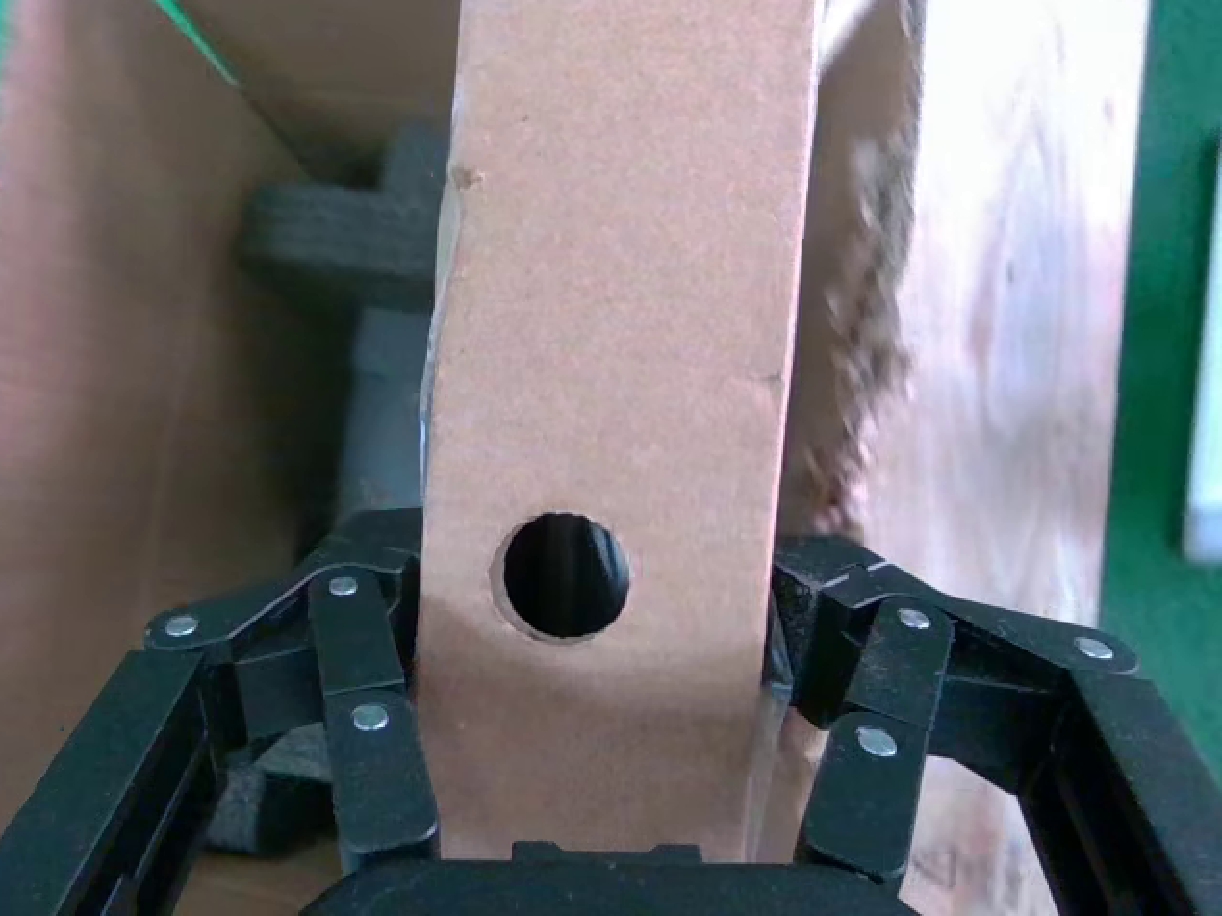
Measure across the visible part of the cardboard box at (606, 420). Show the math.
Physical size ≈ 4.9 cm
Opposite edges: (431, 406), (782, 436)
Size in the image = √((782 - 431)² + (436 - 406)²) = 352 px
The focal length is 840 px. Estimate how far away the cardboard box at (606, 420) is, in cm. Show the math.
Depth = focal length · physical size / size in the image = 840 · 4.9 / 352 = 11.7 cm
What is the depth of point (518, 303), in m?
0.118
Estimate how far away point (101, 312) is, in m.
0.379
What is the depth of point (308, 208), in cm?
42.8
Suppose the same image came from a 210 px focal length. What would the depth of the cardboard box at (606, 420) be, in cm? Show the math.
Depth = focal length · physical size / size in the image = 210 · 4.9 / 352 = 2.9 cm
